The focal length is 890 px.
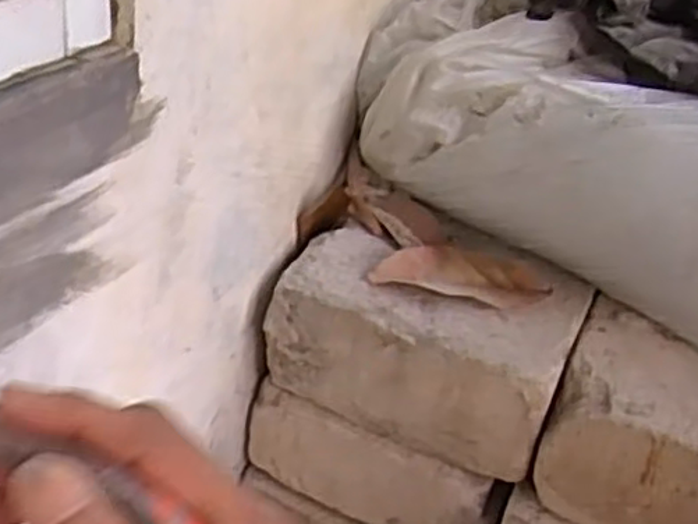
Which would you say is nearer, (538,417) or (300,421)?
(538,417)

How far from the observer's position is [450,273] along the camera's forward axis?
2.045 ft

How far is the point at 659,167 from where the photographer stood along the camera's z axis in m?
0.549

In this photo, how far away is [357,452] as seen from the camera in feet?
2.130

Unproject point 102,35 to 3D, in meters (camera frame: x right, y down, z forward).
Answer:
(-0.112, -0.103, 0.405)

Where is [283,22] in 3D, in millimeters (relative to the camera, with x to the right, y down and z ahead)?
(-40, -146, 545)

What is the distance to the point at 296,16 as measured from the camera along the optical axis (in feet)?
1.830

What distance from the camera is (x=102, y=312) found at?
1.531 ft

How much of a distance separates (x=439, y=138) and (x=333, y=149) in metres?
0.092

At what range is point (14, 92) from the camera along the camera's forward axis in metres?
0.362

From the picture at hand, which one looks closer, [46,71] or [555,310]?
[46,71]

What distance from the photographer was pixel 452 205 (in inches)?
25.37

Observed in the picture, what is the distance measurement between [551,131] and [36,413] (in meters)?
0.410

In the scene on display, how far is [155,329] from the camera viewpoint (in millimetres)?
518

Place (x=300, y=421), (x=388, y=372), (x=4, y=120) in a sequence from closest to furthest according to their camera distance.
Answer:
(x=4, y=120) < (x=388, y=372) < (x=300, y=421)

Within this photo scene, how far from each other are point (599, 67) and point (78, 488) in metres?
0.550

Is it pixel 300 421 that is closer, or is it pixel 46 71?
pixel 46 71

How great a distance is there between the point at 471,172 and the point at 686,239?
150 mm

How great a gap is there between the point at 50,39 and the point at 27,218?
0.077m

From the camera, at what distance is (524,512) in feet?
1.959

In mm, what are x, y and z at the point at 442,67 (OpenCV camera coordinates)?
(65, -135, 616)

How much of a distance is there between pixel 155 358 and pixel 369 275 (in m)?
0.159

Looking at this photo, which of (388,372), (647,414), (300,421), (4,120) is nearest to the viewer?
(4,120)
